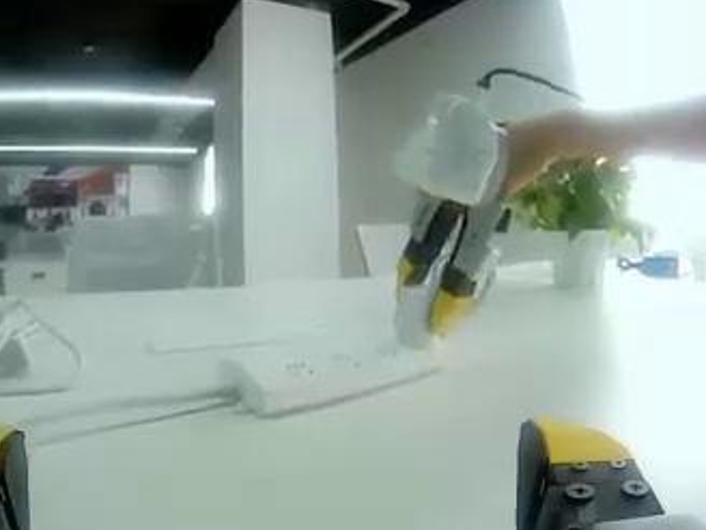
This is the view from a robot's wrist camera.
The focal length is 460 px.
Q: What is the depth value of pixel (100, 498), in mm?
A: 189 mm
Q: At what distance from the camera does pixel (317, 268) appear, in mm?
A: 3168 mm
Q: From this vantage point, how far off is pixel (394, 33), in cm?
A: 344.1 cm
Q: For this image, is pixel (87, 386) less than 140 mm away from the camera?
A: nope
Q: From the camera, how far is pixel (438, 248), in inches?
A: 16.7 in
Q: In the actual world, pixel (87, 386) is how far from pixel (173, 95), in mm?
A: 4388 mm
